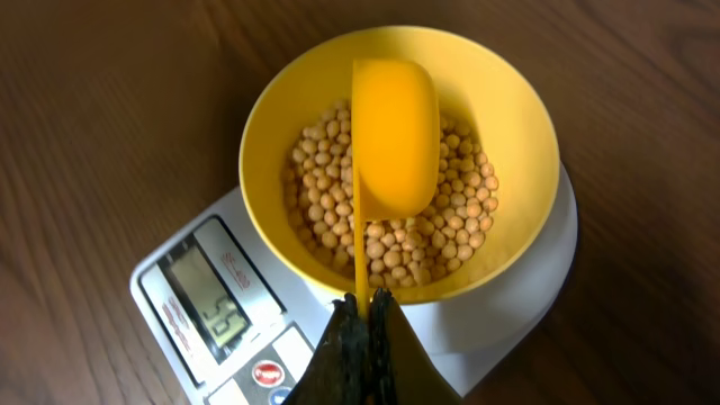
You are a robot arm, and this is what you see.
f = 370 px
[request] to reach the bright yellow scoop at (396, 114) do the jaws go right? Write 1 for yes and 0 for no.
[reply] 1
[request] For alignment with the pale yellow bowl at (486, 93), how should the TCP move across and up or down in its own frame? Answer in cm. Roughly is fine.
[reply] right: 6 cm and up: 5 cm
[request] tcp to the bright yellow scoop at (396, 114) along the approach axis, how far
Answer in cm. Roughly is fine.
[reply] 5 cm
[request] Distance between end-effector fingertips and the white scale at (236, 315)? Answer in cm. Roughly is fine.
[reply] 11 cm
[request] Vertical misalignment, gripper frame, to the bright yellow scoop at (396, 114): how much and which way? Answer in cm. Roughly is fine.
[reply] up: 5 cm
[request] fingertips to the pale yellow bowl at (486, 93), forward component along the gripper's axis only? Answer in cm. Roughly is fine.
[reply] 9 cm
